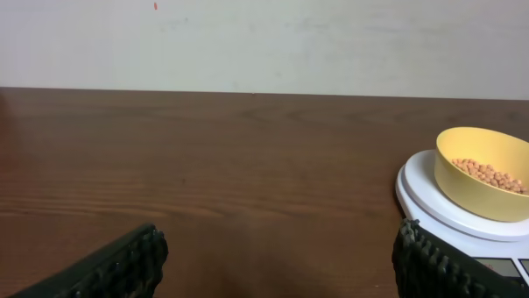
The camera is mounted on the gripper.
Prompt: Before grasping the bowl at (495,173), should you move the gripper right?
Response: yes

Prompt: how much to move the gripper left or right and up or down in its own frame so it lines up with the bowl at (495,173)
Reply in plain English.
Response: Aligning the claw with the bowl at (495,173) in the end effector's frame takes 248 millimetres right and 107 millimetres down.

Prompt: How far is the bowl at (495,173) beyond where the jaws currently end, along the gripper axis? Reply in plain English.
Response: The remaining forward travel before the fingers are even with the bowl at (495,173) is 209 millimetres.

